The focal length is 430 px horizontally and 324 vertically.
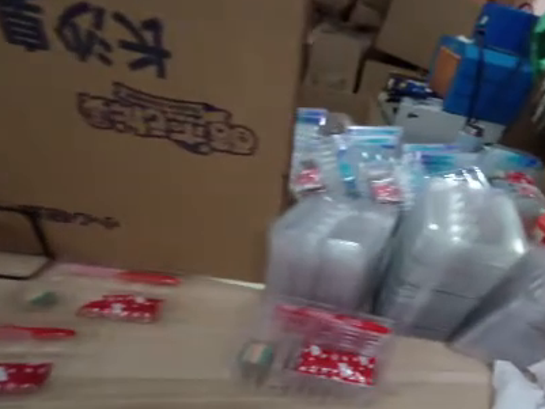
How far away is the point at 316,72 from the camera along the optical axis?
3.007 metres

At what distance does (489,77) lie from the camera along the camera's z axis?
1484 millimetres

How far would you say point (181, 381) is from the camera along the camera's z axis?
0.423 m

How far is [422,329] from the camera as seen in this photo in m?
0.481

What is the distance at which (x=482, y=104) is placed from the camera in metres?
1.561

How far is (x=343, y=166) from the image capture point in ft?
2.222

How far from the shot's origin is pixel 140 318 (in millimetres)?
512

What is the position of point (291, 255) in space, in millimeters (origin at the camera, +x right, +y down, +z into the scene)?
(18, 68, 451)

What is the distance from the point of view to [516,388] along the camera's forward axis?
382 mm

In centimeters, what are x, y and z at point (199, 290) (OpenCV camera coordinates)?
(-8.5, 13.8, 55.8)

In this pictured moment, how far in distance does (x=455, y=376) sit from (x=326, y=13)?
324.5 centimetres

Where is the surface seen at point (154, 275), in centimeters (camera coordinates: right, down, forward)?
(-14.0, 12.1, 59.9)

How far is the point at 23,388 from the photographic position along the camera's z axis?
43.2cm
